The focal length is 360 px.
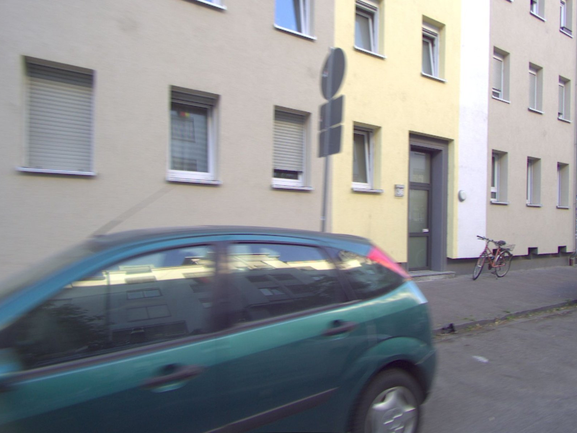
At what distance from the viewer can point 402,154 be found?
26.2 feet

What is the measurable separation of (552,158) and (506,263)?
447 centimetres

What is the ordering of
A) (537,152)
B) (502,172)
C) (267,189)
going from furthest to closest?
(537,152), (502,172), (267,189)

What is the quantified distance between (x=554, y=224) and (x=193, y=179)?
1166cm

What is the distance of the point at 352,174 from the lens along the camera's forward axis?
786cm

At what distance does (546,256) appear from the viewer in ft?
37.6

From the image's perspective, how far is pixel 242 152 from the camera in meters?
6.12

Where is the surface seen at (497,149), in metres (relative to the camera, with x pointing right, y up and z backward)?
(5.92, 1.83, -9.87)

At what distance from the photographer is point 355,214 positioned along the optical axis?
7.31 m

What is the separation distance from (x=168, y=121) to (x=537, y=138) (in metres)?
10.9

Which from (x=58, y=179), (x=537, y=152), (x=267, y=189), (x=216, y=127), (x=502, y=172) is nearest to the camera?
(x=58, y=179)

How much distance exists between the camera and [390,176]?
7786mm

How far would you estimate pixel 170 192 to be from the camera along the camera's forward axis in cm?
556

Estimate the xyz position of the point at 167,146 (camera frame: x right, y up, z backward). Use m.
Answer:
(-1.97, 1.09, -5.88)

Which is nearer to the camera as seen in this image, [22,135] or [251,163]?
[22,135]

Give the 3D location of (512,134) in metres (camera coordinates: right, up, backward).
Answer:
(6.56, 2.31, -10.19)

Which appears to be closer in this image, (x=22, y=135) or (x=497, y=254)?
(x=22, y=135)

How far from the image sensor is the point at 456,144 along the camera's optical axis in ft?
29.1

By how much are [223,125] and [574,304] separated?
7.37 meters

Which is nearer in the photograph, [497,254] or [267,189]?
[267,189]

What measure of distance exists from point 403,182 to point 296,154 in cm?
274

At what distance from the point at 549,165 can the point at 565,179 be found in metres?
1.16

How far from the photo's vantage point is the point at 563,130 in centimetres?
1159
